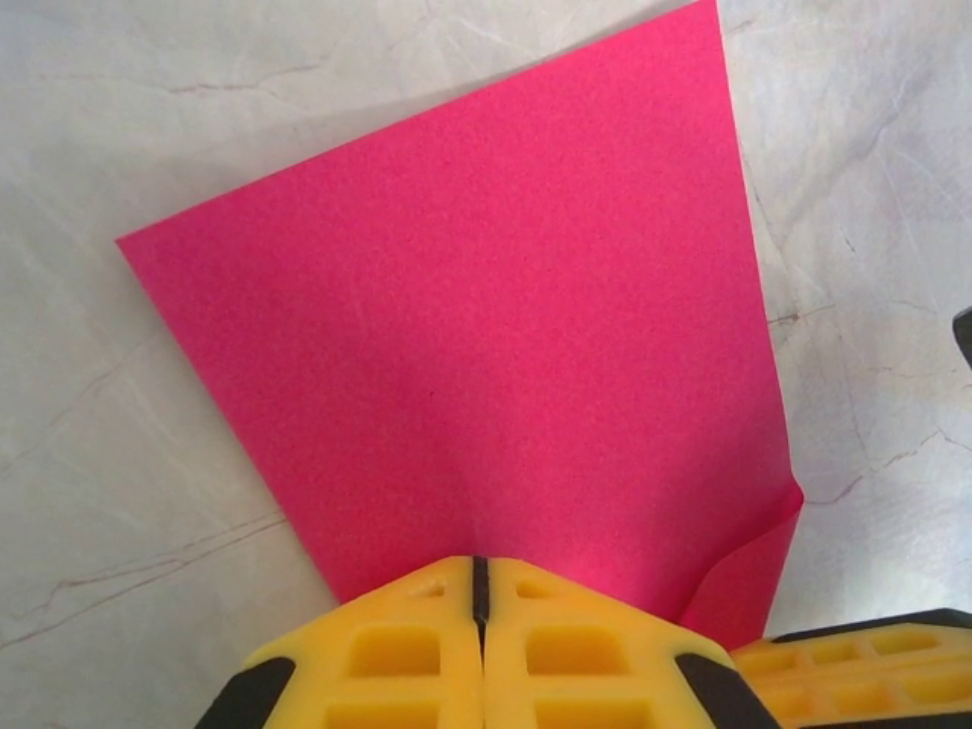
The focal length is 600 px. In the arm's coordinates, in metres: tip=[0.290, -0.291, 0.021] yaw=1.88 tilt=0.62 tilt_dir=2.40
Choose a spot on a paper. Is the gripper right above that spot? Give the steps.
Paper: at (474, 330)
Spot straight below the gripper: (473, 584)
Offset right in the image ≈ -0.001 m
Offset up in the image ≈ 0.041 m
Image right, in the arm's axes = (cos(yaw), sin(yaw)) = (cos(1.88), sin(1.88)) = (-0.304, 0.953)
Image up, in the arm's axes = (-sin(yaw), cos(yaw)) = (-0.953, -0.304)
Move = offset right * image right + offset up * image up = -0.001 * (-0.304, 0.953) + 0.041 * (-0.953, -0.304) = (-0.039, -0.013) m
Target = tip + move = (0.290, -0.291) + (-0.039, -0.013) = (0.251, -0.304) m
Distance to move = sqrt((-0.039)^2 + (-0.013)^2) = 0.041 m
Lined up (within 0.02 m)? 0.041 >= 0.02, so no
